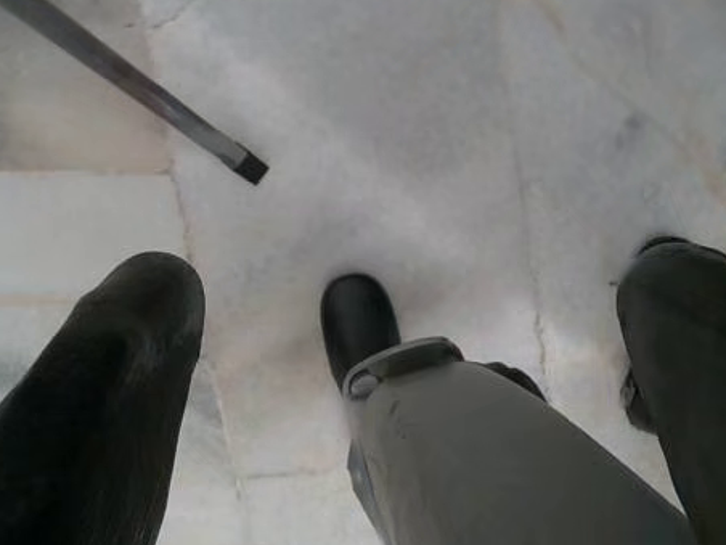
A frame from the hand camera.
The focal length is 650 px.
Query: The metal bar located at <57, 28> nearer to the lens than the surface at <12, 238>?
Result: yes
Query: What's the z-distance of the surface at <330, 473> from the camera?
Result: 61.1 cm
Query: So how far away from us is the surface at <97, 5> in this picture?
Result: 55.2 cm
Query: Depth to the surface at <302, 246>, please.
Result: 58.8 cm
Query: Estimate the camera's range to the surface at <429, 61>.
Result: 57.7 cm
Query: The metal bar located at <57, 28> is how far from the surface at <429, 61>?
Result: 31.6 cm
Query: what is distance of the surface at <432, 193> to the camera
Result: 59.1 cm
